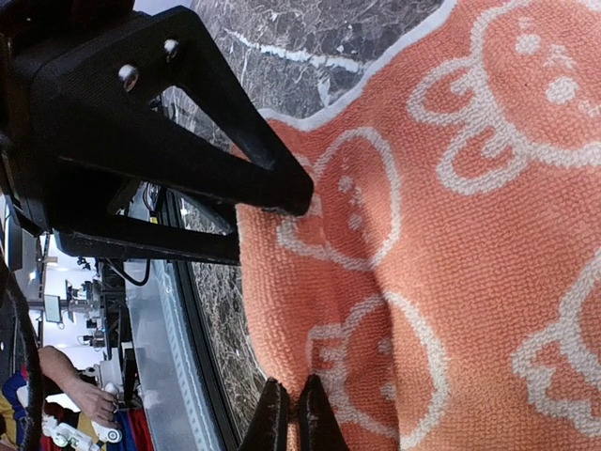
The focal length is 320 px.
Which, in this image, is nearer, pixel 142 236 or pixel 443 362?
pixel 443 362

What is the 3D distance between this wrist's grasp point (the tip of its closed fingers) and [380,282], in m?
0.044

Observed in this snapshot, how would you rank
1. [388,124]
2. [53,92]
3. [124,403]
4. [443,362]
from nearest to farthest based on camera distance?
[53,92], [443,362], [388,124], [124,403]

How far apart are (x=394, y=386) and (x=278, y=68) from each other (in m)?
0.176

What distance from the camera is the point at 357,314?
0.096 m

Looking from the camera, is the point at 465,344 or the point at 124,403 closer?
the point at 465,344

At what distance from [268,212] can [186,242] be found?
3.4 centimetres

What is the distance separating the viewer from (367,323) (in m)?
0.094

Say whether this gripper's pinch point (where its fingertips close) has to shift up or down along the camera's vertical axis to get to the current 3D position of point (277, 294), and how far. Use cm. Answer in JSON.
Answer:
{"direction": "up", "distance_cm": 3.2}

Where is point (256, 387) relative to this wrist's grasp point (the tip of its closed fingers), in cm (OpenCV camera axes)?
(-2.2, 4.7, 8.7)

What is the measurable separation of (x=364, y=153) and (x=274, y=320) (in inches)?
2.32

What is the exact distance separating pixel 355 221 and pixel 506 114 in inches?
2.26

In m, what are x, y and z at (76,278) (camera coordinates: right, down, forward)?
(-2.412, 0.587, 3.025)

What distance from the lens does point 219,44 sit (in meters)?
0.276

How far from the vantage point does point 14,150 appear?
6.3 centimetres

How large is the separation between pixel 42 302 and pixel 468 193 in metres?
3.945

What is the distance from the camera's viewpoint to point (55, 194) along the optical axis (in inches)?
3.30

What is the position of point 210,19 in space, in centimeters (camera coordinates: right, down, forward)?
(-9.5, -24.2, 31.5)

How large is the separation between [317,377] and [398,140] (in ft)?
0.239

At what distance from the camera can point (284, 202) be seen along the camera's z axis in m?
0.092

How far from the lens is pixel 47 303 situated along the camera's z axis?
2.615 m

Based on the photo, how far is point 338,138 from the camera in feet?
0.366

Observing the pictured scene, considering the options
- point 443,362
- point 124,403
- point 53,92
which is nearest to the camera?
point 53,92

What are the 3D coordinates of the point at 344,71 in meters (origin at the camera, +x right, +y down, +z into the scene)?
(0.023, -0.069, 0.132)

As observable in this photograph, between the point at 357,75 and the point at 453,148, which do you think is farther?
the point at 357,75

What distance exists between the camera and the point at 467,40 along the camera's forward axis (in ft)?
0.227

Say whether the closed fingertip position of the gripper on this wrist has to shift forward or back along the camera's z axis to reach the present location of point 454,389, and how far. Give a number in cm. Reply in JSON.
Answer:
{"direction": "back", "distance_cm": 2.6}
